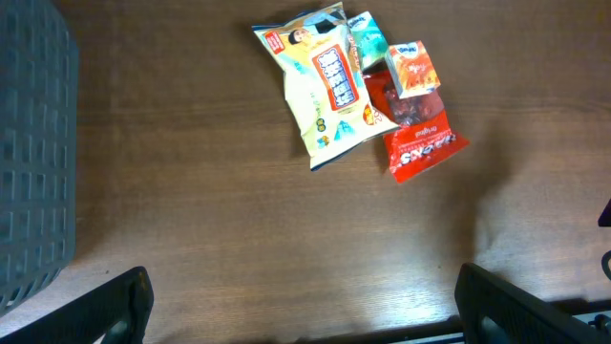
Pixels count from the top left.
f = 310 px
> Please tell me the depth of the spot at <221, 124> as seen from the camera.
17.3 inches.
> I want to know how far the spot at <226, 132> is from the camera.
17.3 inches.
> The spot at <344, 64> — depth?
16.5 inches.
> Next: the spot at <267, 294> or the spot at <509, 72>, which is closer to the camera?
The spot at <267, 294>.
